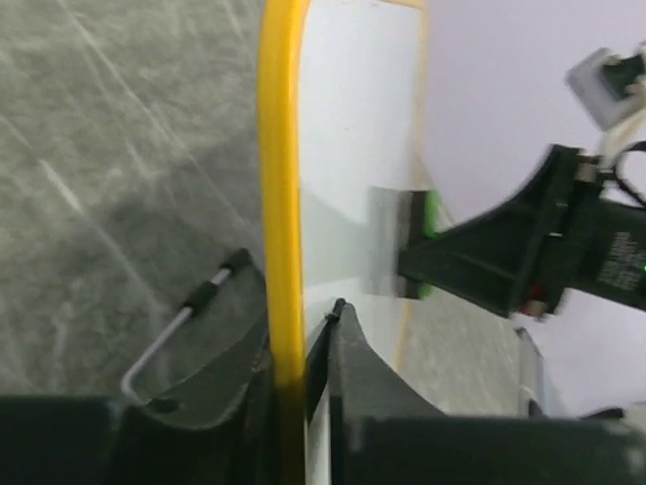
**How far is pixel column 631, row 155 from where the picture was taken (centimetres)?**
77.2 centimetres

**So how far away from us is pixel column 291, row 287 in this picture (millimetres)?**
91 millimetres

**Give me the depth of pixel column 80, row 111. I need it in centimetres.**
29.7 centimetres

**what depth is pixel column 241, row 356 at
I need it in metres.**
0.100 metres

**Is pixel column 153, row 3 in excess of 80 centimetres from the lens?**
No

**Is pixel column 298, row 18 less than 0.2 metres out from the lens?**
Yes

